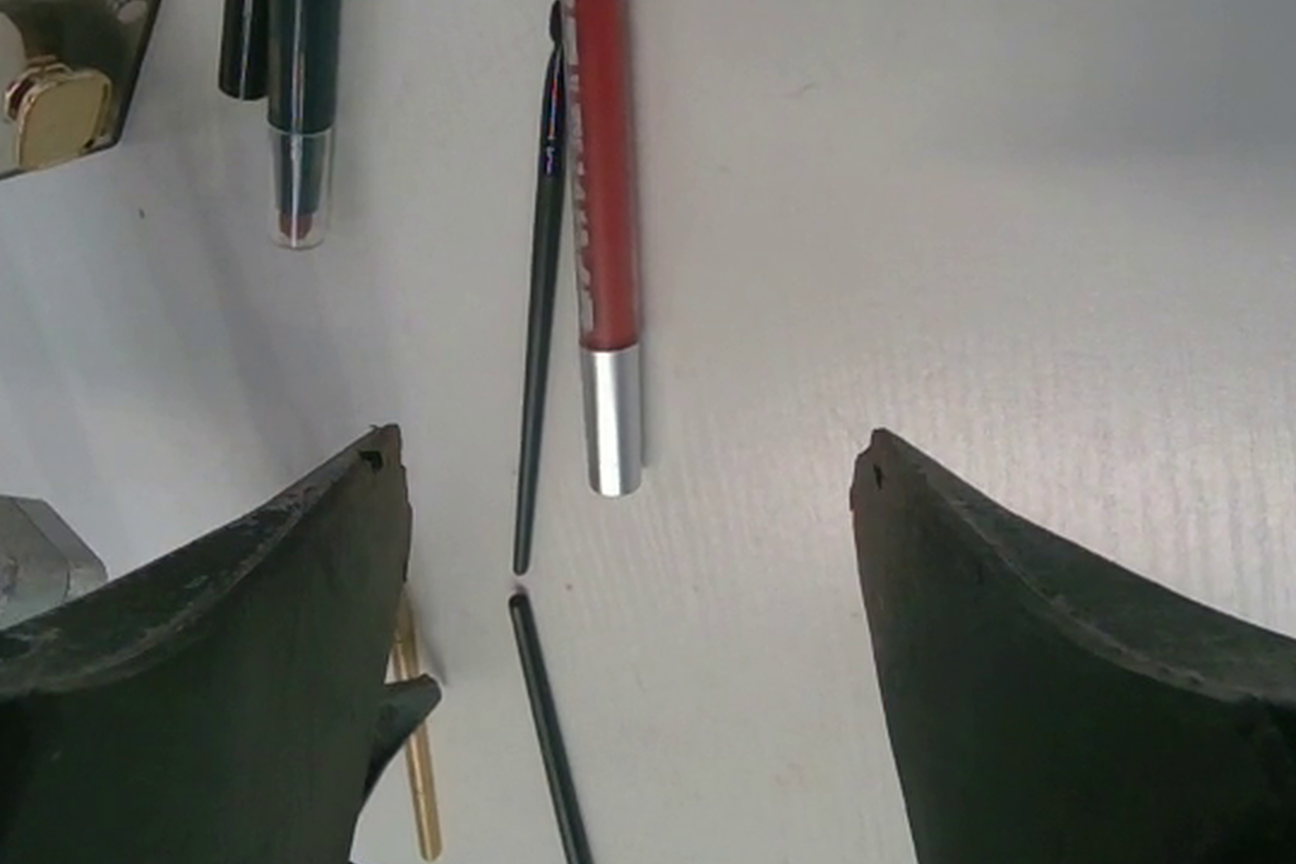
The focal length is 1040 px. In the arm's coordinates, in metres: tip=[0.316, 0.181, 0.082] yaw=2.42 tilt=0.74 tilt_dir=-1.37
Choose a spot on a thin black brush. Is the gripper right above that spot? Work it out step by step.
Thin black brush: at (538, 330)
Spot straight below the gripper: (854, 278)
Gap right in the image ≈ -0.080 m
Gap up in the image ≈ -0.035 m
Image right, in the arm's axes = (cos(yaw), sin(yaw)) = (cos(2.42), sin(2.42)) = (-0.751, 0.661)
Image up, in the arm's axes = (-sin(yaw), cos(yaw)) = (-0.661, -0.751)
Move = gap right × image right + gap up × image up = -0.080 × (-0.751, 0.661) + (-0.035) × (-0.661, -0.751) = (0.083, -0.027) m
Target = tip + move = (0.316, 0.181) + (0.083, -0.027) = (0.399, 0.154) m
Length of the move = √(0.083² + (-0.027)²) = 0.087 m
Lined up (within 0.02 m)? 0.087 ≥ 0.02, so no
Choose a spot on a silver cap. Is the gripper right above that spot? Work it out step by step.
Silver cap: at (613, 423)
Spot straight below the gripper: (854, 278)
Gap right in the image ≈ -0.053 m
Gap up in the image ≈ -0.048 m
Image right, in the arm's axes = (cos(yaw), sin(yaw)) = (cos(2.42), sin(2.42)) = (-0.751, 0.661)
Image up, in the arm's axes = (-sin(yaw), cos(yaw)) = (-0.661, -0.751)
Move = gap right × image right + gap up × image up = -0.053 × (-0.751, 0.661) + (-0.048) × (-0.661, -0.751) = (0.072, 0.001) m
Target = tip + move = (0.316, 0.181) + (0.072, 0.001) = (0.388, 0.182) m
Length of the move = √(0.072² + 0.001²) = 0.072 m
Lined up (within 0.02 m)? 0.072 ≥ 0.02, so no
